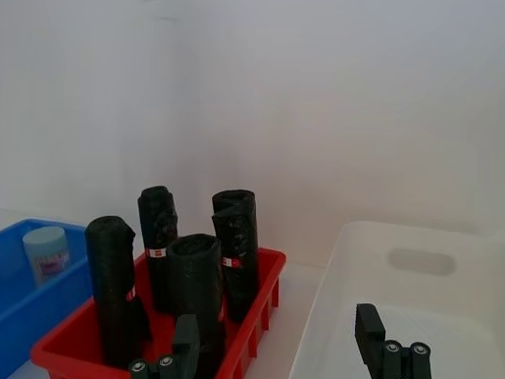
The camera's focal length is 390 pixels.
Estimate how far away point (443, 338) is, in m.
0.44
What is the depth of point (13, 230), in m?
0.55
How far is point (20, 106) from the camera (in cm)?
65.9
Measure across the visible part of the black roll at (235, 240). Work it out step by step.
Actual size: about 15.5 cm
Edge pixels: (233, 191), (240, 321)
Size in the image = sqrt((240 - 233)^2 + (321 - 191)^2) = 130 px
